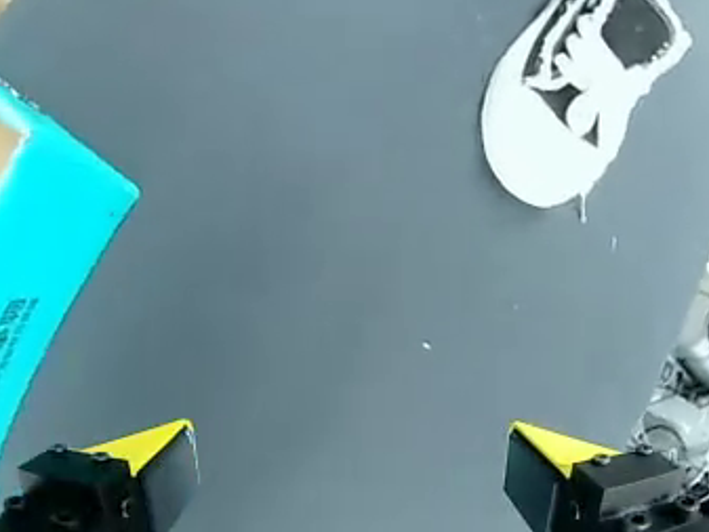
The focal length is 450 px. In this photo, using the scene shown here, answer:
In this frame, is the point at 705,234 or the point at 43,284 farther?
the point at 705,234

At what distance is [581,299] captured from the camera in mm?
322

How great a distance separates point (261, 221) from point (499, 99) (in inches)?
7.44

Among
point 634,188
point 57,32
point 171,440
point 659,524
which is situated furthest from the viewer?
point 634,188

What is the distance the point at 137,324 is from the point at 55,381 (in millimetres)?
87

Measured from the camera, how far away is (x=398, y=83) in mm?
302

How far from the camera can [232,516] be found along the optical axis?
0.937 feet

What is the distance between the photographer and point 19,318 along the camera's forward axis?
20.6cm

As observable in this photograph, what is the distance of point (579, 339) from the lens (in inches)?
12.70

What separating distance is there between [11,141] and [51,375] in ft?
0.673

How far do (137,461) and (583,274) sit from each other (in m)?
0.336

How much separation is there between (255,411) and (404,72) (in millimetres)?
263

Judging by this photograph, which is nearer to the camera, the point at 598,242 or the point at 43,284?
the point at 43,284

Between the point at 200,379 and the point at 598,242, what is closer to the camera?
the point at 200,379

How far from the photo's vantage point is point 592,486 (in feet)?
0.219

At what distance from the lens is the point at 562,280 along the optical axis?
0.320 m

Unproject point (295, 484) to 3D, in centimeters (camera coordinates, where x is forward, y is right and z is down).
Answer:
(29.2, -4.2, 15.8)

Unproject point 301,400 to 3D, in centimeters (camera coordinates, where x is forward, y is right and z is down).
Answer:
(29.3, -3.6, 9.2)

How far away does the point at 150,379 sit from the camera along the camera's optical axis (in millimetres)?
279

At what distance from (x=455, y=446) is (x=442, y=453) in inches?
0.42

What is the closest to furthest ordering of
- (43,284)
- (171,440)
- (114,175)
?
(171,440), (43,284), (114,175)

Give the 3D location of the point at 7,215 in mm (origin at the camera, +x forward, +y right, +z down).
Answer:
(147, -149, -22)

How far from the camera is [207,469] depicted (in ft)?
0.929
